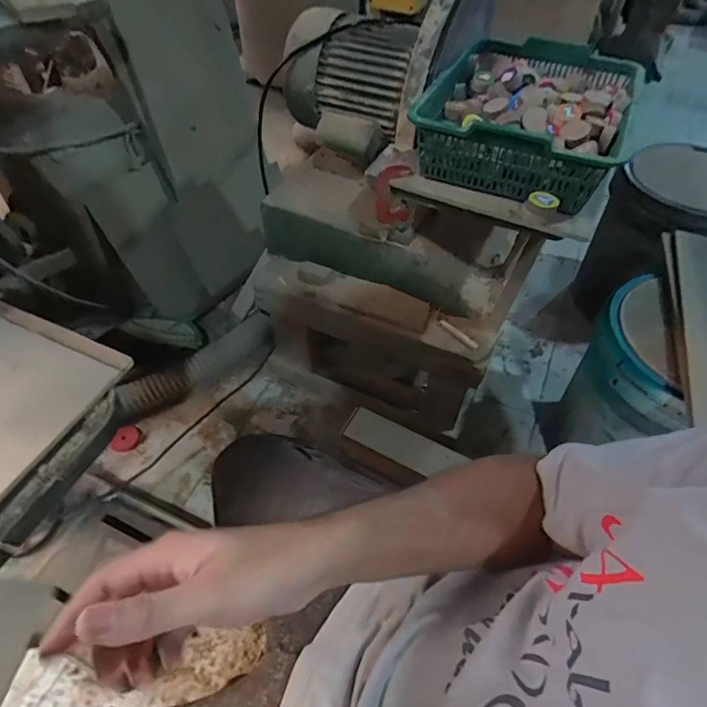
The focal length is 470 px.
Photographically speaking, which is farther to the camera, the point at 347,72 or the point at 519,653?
the point at 347,72

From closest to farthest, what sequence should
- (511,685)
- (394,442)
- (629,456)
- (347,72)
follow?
(511,685) < (629,456) < (347,72) < (394,442)

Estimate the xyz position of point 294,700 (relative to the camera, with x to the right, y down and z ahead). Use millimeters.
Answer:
(-50, 290, 396)

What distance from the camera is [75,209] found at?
3.328 feet

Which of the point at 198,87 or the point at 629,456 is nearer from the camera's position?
the point at 629,456

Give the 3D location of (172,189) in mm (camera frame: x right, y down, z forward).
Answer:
(-437, -395, 1144)

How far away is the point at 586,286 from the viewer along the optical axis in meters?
1.250

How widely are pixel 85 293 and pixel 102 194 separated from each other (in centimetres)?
26.0

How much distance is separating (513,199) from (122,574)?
52.6 cm

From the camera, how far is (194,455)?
41.44 inches

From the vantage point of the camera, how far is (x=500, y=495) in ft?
1.221

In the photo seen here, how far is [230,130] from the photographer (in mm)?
1338

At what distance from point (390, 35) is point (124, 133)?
2.168ft

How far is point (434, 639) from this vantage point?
34.7 centimetres

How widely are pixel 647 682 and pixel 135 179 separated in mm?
1208

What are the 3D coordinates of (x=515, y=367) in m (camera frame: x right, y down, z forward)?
(0.407, 0.035, 1.189)

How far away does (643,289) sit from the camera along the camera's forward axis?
76.9cm

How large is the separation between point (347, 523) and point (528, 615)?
14.7 centimetres

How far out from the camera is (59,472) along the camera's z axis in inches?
18.07

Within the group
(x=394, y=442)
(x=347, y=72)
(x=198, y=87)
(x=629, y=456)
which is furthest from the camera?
(x=198, y=87)

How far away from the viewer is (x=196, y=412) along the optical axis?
1.073m

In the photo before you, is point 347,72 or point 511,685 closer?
point 511,685

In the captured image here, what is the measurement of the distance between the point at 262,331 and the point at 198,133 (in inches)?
25.21
